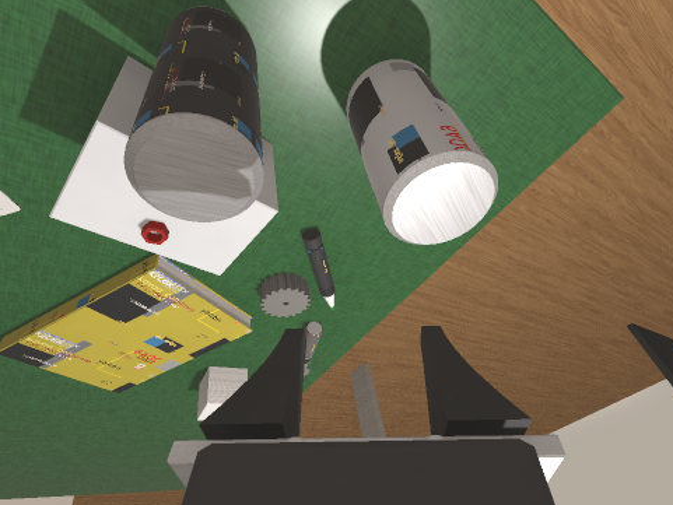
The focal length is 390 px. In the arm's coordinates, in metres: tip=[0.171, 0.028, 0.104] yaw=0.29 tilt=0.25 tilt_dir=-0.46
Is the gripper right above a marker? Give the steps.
Marker: pixel (319, 265)
Going straight down, the gripper lands at: (305, 89)
Error right in the image ≈ -0.008 m, ignoring height (the point only appears right of the landing spot because of the viewpoint)
Error up in the image ≈ -0.169 m
Image right, in the arm's axes = (cos(yaw), sin(yaw)) = (cos(0.29), sin(0.29)) = (0.958, 0.286)
Image up, in the arm's axes = (-sin(yaw), cos(yaw)) = (-0.286, 0.958)
Move = error right × image right + error up × image up = -0.008 × (0.958, 0.286) + (-0.169) × (-0.286, 0.958) = (0.041, -0.164) m
New position = tip + move = (0.171, 0.028) + (0.041, -0.164) = (0.212, -0.136) m
Length of the move = √(0.041² + (-0.164)²) = 0.169 m
Lined up (within 0.02 m)? 0.169 ≥ 0.02, so no
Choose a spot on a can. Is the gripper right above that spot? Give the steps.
Can: pixel (419, 155)
Going straight down, the gripper lands at: (305, 89)
Error right in the image ≈ 0.048 m
Error up in the image ≈ 0.013 m, ignoring height (the point only appears below the landing spot because of the viewpoint)
Image right, in the arm's axes = (cos(yaw), sin(yaw)) = (cos(0.29), sin(0.29)) = (0.958, 0.286)
Image up, in the arm's axes = (-sin(yaw), cos(yaw)) = (-0.286, 0.958)
Move = error right × image right + error up × image up = 0.048 × (0.958, 0.286) + 0.013 × (-0.286, 0.958) = (0.042, 0.026) m
New position = tip + move = (0.171, 0.028) + (0.042, 0.026) = (0.213, 0.054) m
Length of the move = √(0.042² + 0.026²) = 0.049 m
Lined up (within 0.02 m)? 0.049 ≥ 0.02, so no
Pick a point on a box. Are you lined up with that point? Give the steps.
Box: pixel (126, 214)
Going straight down, the gripper lands at: (305, 89)
Error right in the image ≈ -0.115 m
Error up in the image ≈ -0.024 m
Image right, in the arm's axes = (cos(yaw), sin(yaw)) = (cos(0.29), sin(0.29)) = (0.958, 0.286)
Image up, in the arm's axes = (-sin(yaw), cos(yaw)) = (-0.286, 0.958)
Move = error right × image right + error up × image up = -0.115 × (0.958, 0.286) + (-0.024) × (-0.286, 0.958) = (-0.103, -0.056) m
New position = tip + move = (0.171, 0.028) + (-0.103, -0.056) = (0.068, -0.028) m
Length of the move = √((-0.103)² + (-0.056)²) = 0.117 m
Lined up (within 0.02 m)? 0.117 ≥ 0.02, so no
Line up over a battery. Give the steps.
Battery: pixel (312, 339)
Going straight down, the gripper lands at: (305, 89)
Error right in the image ≈ -0.029 m
Error up in the image ≈ -0.301 m
Image right, in the arm's axes = (cos(yaw), sin(yaw)) = (cos(0.29), sin(0.29)) = (0.958, 0.286)
Image up, in the arm's axes = (-sin(yaw), cos(yaw)) = (-0.286, 0.958)
Move = error right × image right + error up × image up = -0.029 × (0.958, 0.286) + (-0.301) × (-0.286, 0.958) = (0.058, -0.297) m
New position = tip + move = (0.171, 0.028) + (0.058, -0.297) = (0.229, -0.269) m
Length of the move = √(0.058² + (-0.297)²) = 0.303 m
Lined up before moving (within 0.02 m)? 0.303 ≥ 0.02, so no
